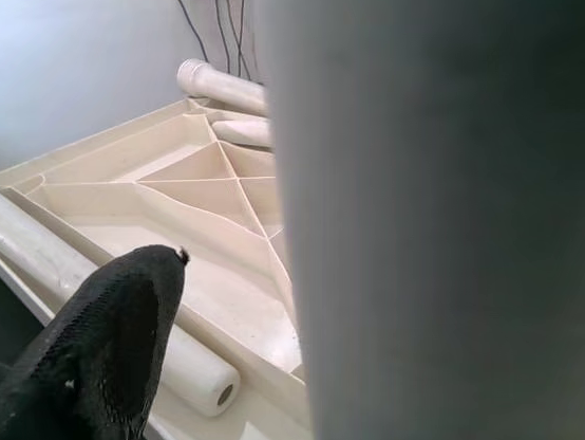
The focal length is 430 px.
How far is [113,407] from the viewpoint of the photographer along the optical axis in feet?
0.224

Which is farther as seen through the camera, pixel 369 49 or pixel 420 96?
pixel 369 49

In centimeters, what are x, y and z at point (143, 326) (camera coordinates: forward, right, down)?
(7.7, -2.7, 1.9)

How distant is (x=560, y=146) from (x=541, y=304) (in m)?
0.030

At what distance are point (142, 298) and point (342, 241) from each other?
39 millimetres

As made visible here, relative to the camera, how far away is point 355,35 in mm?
79

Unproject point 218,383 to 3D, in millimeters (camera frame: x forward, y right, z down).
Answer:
(184, -32, 69)

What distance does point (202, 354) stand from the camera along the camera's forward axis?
192 mm

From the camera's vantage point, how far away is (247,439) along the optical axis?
177 millimetres

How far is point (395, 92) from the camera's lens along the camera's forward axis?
0.233ft

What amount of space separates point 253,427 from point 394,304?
0.149 m

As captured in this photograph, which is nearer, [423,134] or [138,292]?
[423,134]

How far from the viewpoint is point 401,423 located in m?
0.062

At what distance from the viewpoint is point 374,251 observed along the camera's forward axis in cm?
5.7

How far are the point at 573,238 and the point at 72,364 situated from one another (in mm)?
78

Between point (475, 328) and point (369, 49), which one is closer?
point (475, 328)

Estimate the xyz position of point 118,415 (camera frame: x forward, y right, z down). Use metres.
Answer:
(0.070, -0.028, 0.032)

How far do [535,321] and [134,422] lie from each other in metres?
0.064

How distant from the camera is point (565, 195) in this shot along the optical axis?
6.9 cm

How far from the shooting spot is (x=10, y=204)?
0.315 meters
